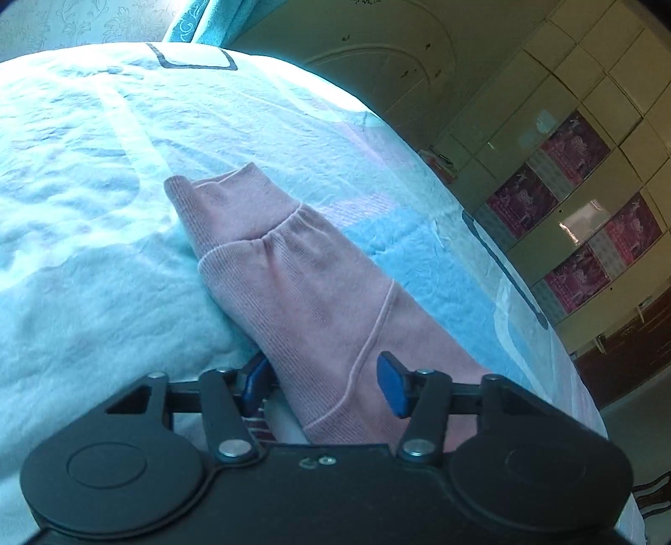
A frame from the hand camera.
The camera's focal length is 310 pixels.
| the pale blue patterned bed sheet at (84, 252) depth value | 110 millimetres |
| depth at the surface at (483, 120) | 1909 millimetres |
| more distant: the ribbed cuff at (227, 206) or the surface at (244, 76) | the surface at (244, 76) |
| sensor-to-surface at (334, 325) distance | 181 millimetres |
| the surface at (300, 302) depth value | 174 millimetres |
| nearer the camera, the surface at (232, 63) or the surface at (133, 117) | the surface at (133, 117) |
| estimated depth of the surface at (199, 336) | 135 millimetres |
